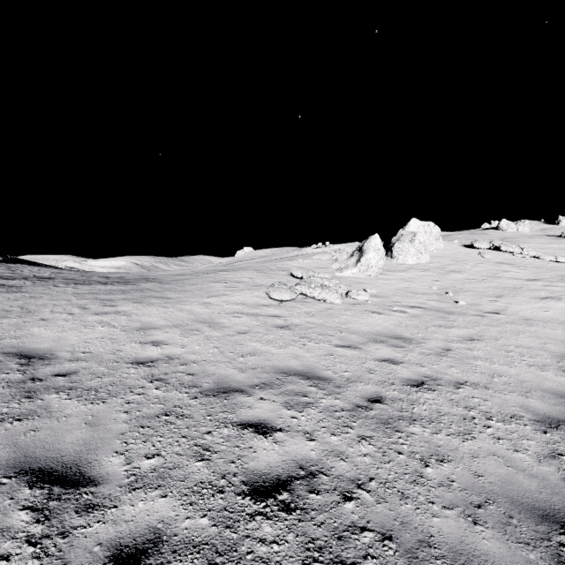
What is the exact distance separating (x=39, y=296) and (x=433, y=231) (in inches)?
920

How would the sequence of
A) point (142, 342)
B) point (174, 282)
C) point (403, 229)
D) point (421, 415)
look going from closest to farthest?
point (421, 415), point (142, 342), point (174, 282), point (403, 229)

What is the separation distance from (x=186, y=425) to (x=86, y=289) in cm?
1237

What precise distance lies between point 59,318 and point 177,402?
634 cm

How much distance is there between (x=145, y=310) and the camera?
381 inches

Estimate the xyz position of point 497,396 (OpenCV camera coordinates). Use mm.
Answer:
(4361, 2319, 5730)

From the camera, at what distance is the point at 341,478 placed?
3414 millimetres

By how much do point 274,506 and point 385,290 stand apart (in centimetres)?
1253

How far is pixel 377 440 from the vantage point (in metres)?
4.14

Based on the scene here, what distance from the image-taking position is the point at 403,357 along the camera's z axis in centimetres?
735

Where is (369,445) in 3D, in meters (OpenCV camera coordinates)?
(1.24, 2.32, 4.03)

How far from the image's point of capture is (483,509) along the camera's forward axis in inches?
124

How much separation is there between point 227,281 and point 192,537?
12666 mm

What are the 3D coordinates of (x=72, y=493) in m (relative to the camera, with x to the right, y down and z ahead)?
(-2.16, 2.17, 2.91)

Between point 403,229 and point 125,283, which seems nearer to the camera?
point 125,283

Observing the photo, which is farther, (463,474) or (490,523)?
(463,474)

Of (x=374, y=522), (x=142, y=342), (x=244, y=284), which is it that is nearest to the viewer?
(x=374, y=522)

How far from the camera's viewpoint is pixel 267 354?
22.6ft

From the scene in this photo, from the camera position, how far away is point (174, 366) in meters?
5.99

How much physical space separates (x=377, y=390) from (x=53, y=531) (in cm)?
499

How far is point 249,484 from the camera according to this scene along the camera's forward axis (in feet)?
10.5

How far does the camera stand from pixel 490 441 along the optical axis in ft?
14.3

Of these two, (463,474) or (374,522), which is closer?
(374,522)
